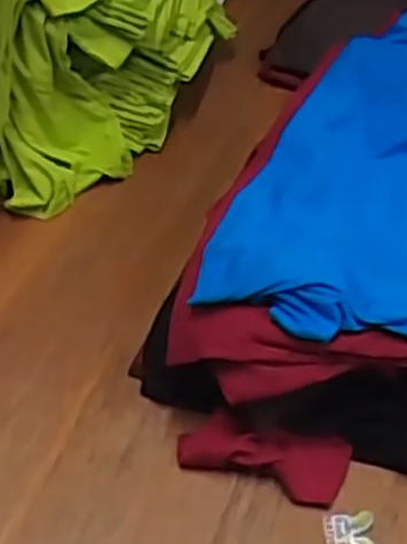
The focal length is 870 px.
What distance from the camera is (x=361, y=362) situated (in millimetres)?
792

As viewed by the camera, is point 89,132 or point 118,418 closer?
point 118,418

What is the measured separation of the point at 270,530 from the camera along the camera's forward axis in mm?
809

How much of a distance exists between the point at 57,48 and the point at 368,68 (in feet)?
1.268

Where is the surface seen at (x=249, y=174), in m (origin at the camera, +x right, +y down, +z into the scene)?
(0.056, -0.116, 1.036)

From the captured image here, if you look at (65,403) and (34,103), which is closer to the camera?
(65,403)

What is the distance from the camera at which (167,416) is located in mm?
892

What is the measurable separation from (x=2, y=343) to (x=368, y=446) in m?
0.399

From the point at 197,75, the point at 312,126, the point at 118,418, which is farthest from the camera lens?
the point at 197,75

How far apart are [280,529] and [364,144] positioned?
19.68 inches

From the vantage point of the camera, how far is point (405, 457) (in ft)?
2.731

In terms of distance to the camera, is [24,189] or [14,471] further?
[24,189]

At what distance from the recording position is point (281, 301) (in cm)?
79.2

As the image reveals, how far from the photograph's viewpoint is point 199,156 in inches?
47.42

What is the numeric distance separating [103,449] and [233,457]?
13.2 centimetres

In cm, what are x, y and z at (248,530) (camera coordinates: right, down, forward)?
(4.2, 23.7, 81.0)

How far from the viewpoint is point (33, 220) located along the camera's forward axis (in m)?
1.092

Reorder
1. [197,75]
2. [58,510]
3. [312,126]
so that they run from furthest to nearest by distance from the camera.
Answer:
[197,75]
[312,126]
[58,510]

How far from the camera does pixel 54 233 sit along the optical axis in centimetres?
107.7

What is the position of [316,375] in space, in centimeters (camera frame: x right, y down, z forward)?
(10.4, 9.4, 80.1)

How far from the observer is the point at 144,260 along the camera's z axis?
105.8 cm

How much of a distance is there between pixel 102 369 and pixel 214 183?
1.207 ft

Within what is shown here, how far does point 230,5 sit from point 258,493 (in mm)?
885
